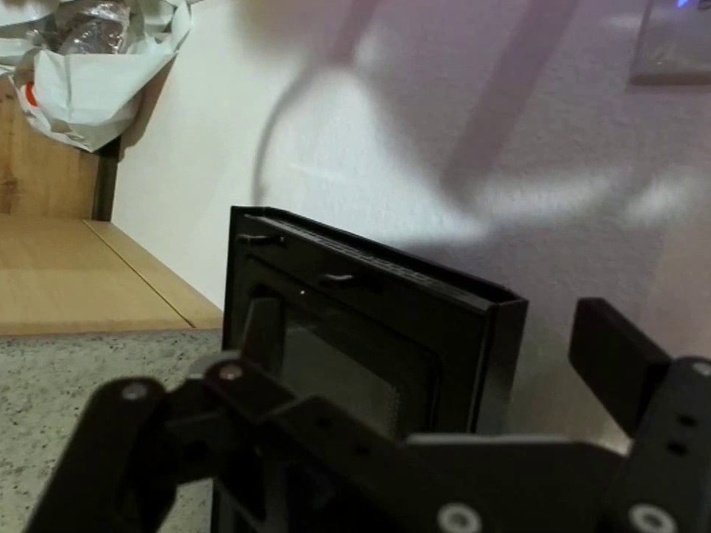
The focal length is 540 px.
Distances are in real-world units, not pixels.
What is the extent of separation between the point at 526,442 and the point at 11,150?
124.2 centimetres

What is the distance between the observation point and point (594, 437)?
300 mm

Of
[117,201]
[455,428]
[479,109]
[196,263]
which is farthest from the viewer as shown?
[117,201]

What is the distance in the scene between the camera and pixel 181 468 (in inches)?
4.38

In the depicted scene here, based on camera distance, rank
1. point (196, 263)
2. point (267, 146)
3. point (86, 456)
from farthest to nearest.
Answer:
point (196, 263) → point (267, 146) → point (86, 456)

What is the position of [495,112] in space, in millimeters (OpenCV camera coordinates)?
(92, -101, 363)

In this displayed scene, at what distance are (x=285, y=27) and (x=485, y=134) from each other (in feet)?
1.08

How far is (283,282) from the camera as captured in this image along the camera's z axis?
394 mm

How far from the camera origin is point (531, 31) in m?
0.34

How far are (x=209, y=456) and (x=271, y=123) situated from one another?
53.6 cm

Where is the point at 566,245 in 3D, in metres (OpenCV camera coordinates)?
(0.121, -0.012, 0.318)

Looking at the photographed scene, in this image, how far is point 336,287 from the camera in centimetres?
33.3

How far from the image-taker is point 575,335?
0.536 feet

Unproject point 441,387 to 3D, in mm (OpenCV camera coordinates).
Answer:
(43, 62, 279)

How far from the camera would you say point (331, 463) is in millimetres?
82

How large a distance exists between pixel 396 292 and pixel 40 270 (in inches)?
23.61

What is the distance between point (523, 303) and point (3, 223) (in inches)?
39.56

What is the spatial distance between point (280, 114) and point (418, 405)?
15.75 inches

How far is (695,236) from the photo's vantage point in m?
0.27

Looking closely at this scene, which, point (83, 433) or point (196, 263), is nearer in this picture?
point (83, 433)

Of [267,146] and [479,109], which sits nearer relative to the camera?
[479,109]

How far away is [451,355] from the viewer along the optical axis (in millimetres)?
271

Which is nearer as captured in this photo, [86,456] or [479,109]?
[86,456]
